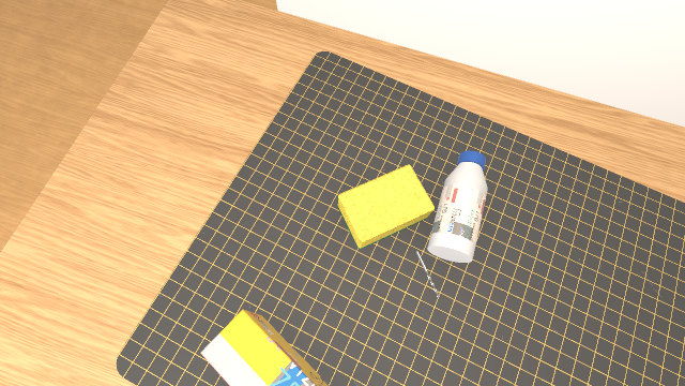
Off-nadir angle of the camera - 21 deg
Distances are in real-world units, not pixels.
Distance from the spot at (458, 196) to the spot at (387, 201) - 7.4 centimetres
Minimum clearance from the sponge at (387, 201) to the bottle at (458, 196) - 0.6 centimetres
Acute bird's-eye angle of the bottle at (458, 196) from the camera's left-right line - 71 deg
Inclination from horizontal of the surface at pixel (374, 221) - 0 deg
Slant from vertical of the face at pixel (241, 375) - 90 deg
